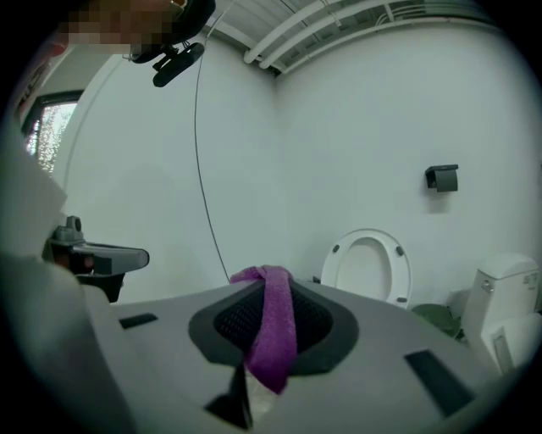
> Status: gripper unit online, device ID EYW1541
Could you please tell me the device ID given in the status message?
The device ID is EYW1541.
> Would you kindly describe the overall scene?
This is a wide, fisheye view of a bathroom with pale walls and exposed pipes overhead. White toilet fixtures are toward the right, and grey and black equipment with a purple strip fills the foreground.
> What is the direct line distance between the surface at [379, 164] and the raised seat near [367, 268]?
Roughly 62.8 cm.
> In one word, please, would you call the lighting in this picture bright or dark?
Bright
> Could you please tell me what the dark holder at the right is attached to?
The dark holder is mounted on the white wall.
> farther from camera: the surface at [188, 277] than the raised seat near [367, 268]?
yes
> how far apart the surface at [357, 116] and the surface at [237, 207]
I get 105.0 cm.
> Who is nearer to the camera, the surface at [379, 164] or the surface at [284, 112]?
It looks like the surface at [379, 164] is nearer.
